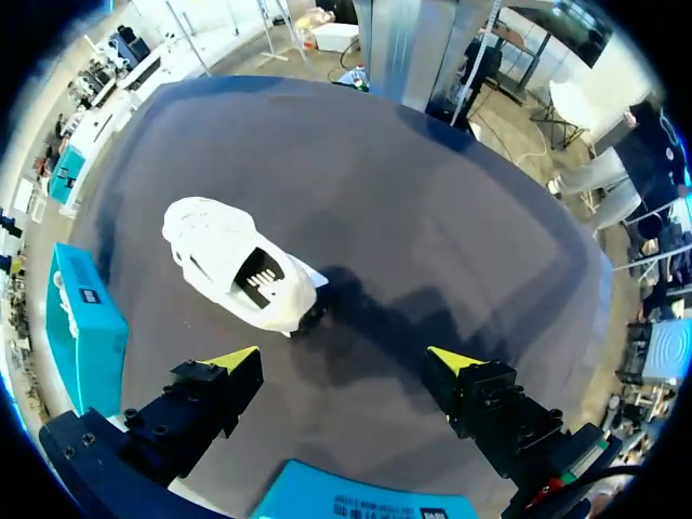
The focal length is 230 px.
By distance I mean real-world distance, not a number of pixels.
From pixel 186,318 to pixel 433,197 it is 435 millimeters.
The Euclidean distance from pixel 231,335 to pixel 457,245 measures 356 millimeters.
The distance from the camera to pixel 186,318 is 300 millimeters.
